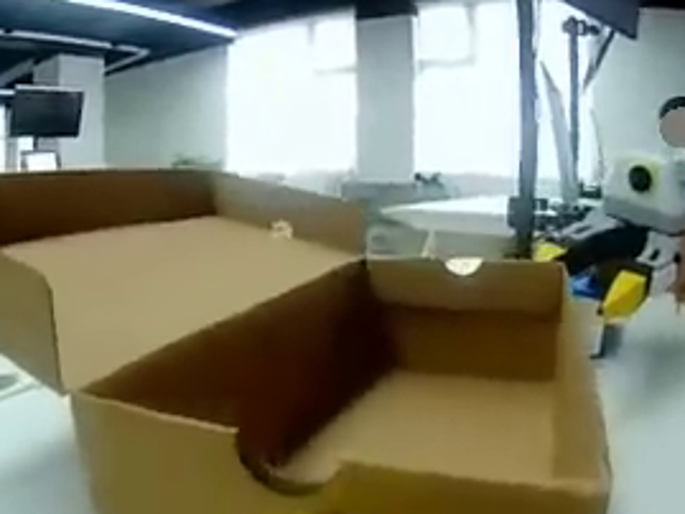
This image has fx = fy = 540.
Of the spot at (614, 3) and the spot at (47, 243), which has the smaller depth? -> spot at (47, 243)
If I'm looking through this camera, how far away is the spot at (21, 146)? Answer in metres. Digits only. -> 3.21
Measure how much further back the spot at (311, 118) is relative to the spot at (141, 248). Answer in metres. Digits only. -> 4.55
